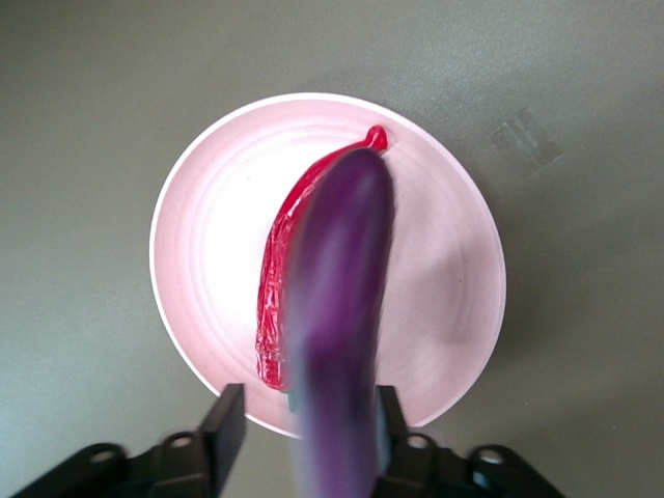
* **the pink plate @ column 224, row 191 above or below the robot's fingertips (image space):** above
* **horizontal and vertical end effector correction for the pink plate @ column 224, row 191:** left 53 mm; up 92 mm
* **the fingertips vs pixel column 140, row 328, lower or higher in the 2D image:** lower
